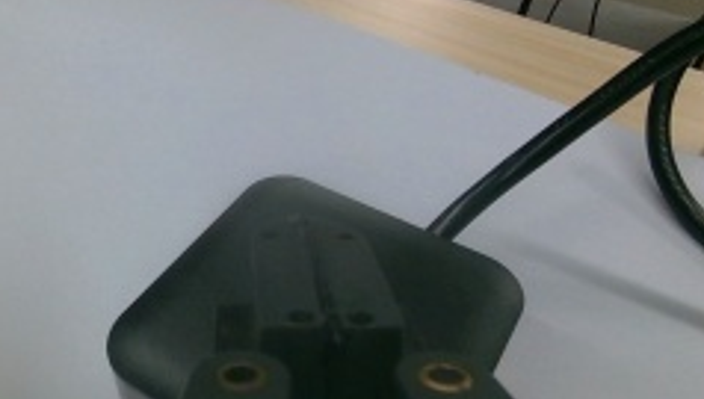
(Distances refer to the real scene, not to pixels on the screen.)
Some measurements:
Point [350, 367] and point [507, 261] sit about 14cm from each other.
Between point [350, 367] and point [675, 13], the object deeper in the scene is point [675, 13].
The estimated depth of point [474, 96] from the camera is 27cm.
When point [628, 373] and point [341, 323] are compared by camera distance, the farther is point [628, 373].
Judging by eye, point [48, 356] is 16cm from the camera.
Point [507, 261] is at a depth of 21cm.
A string stretched from point [474, 96] to point [341, 323] would measure 21cm.
